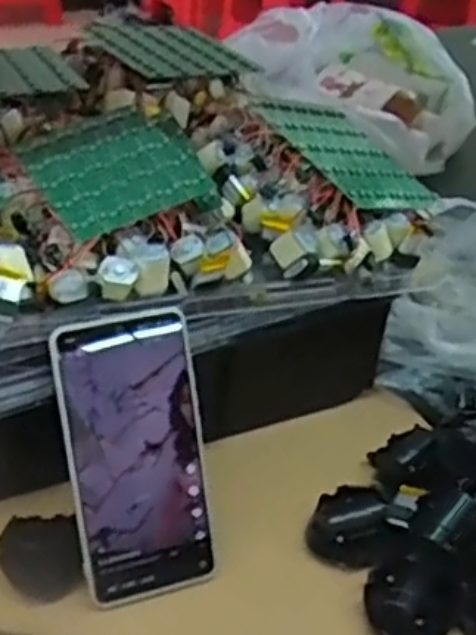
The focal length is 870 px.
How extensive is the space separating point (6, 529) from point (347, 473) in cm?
24.0

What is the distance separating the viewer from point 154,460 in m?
0.507

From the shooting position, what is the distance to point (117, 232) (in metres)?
0.513

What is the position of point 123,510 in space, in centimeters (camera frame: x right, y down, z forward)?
(-6.7, 11.2, 50.4)

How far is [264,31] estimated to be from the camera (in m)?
1.189

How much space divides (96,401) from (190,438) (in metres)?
0.062

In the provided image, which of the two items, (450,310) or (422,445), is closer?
(422,445)

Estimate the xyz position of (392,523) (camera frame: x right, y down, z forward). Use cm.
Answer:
(9.7, 13.0, 55.5)

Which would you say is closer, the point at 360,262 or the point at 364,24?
the point at 360,262

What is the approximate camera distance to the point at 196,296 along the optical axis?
526 millimetres

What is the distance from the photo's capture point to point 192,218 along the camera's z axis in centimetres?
54.5

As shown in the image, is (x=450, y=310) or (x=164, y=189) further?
(x=450, y=310)

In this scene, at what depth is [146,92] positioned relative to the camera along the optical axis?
2.242 feet

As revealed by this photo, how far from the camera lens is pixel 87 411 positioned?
0.488m

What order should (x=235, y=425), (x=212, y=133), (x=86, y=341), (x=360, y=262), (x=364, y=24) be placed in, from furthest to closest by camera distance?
(x=364, y=24)
(x=235, y=425)
(x=212, y=133)
(x=360, y=262)
(x=86, y=341)

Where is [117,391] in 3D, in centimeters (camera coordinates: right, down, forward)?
(-6.9, 4.2, 49.4)

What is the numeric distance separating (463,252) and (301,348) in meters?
0.221

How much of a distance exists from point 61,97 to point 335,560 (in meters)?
0.392

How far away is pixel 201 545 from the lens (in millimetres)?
524

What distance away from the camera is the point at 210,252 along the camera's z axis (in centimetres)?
52.5

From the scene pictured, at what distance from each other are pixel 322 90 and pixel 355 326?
58.7cm

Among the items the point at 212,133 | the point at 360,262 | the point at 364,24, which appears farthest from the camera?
the point at 364,24

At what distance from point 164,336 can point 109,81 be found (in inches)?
11.38
